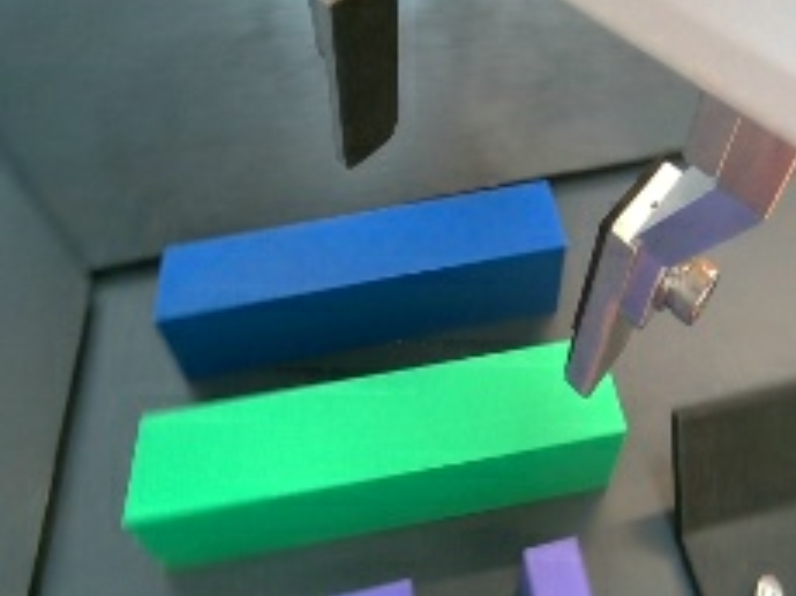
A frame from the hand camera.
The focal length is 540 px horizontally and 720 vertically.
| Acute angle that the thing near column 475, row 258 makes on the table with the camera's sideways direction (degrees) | 6 |
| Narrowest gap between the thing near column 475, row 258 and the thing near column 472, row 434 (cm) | 3.8 |
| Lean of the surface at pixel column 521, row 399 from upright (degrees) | 90 |
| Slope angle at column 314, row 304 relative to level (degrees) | 90 |
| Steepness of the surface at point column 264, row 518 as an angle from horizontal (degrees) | 89 |
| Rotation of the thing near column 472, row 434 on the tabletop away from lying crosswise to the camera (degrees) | 5 |
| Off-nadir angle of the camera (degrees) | 42 |
